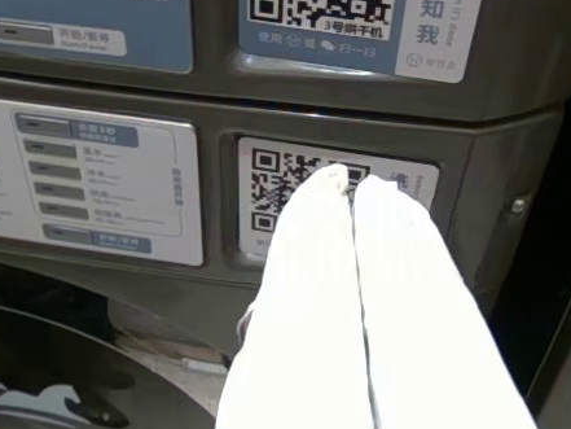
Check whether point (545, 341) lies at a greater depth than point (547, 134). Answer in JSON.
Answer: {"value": true}
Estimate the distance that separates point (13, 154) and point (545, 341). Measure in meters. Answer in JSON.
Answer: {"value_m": 0.363}
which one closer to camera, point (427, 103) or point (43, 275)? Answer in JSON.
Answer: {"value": "point (427, 103)"}
